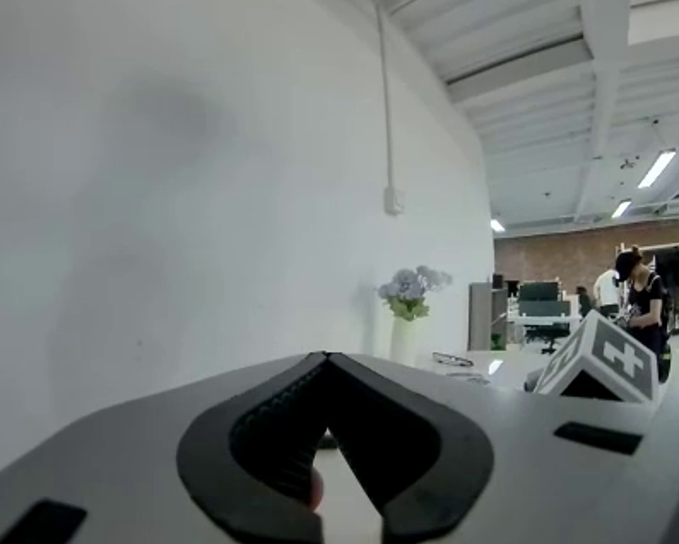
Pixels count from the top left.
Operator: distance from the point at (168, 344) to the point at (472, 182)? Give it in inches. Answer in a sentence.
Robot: The segment joining the point at (168, 344) and the point at (472, 182) has a length of 85.9in.
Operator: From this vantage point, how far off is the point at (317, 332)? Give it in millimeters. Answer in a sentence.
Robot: Along the camera's viewing axis, the point at (317, 332) is 668mm out.
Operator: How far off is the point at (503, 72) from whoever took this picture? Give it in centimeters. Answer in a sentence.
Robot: The distance between the lens and the point at (503, 72) is 134.0cm.
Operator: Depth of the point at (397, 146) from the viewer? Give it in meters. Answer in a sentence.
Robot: In this image, the depth of the point at (397, 146) is roughly 0.987m.
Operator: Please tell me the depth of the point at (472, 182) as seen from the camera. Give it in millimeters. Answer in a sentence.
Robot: In this image, the depth of the point at (472, 182) is roughly 1874mm.
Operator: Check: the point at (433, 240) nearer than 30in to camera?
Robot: Nope
